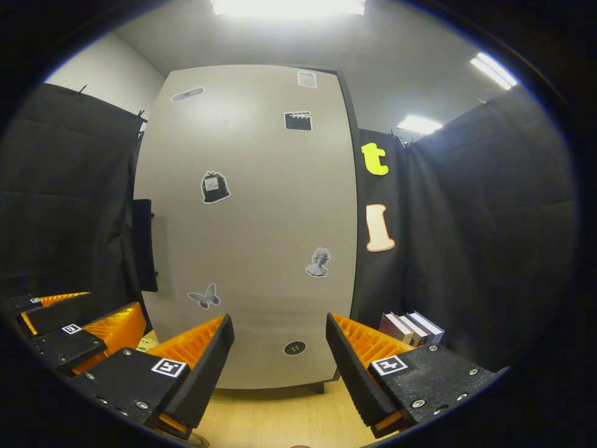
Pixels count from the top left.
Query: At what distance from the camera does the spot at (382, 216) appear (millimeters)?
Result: 1037
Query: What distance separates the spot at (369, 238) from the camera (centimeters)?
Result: 99.3
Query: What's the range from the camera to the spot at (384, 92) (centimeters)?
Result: 139.5
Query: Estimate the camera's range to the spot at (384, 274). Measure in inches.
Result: 36.9
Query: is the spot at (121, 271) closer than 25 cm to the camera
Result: Nope
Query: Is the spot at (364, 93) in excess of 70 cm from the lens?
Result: Yep
